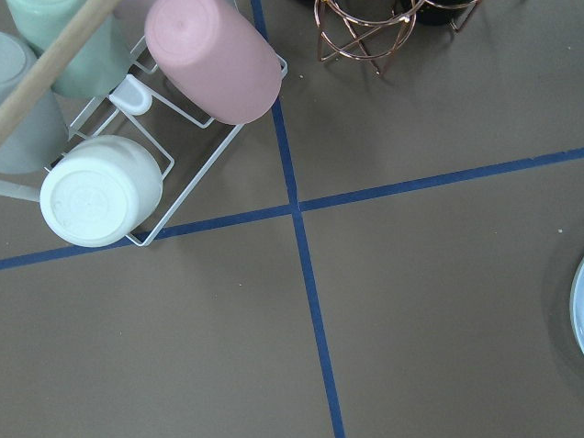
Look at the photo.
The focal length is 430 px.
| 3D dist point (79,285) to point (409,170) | 350 millimetres |
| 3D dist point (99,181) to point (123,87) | 76 millimetres |
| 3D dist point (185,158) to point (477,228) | 297 millimetres |
